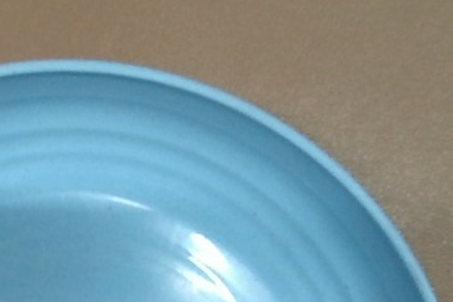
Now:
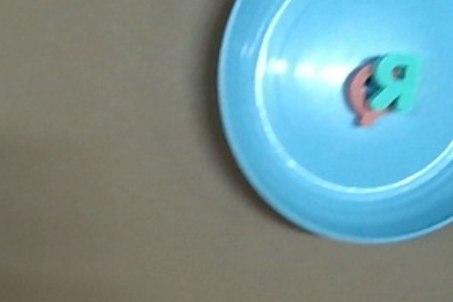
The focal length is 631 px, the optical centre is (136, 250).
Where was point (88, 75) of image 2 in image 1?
out of view
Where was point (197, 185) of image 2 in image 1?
out of view
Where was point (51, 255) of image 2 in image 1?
out of view
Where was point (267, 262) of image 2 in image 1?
out of view
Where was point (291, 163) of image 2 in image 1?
out of view
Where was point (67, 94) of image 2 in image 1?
out of view
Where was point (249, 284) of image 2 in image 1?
out of view
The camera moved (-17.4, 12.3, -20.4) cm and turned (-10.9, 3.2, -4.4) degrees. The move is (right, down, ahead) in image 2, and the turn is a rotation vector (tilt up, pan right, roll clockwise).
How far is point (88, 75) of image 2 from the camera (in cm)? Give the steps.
Same point in image 1: out of view, so can't triangulate
Estimated depth ≈ 37.8 cm
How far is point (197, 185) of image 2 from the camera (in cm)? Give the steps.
Same point in image 1: out of view, so can't triangulate
Estimated depth ≈ 39.6 cm
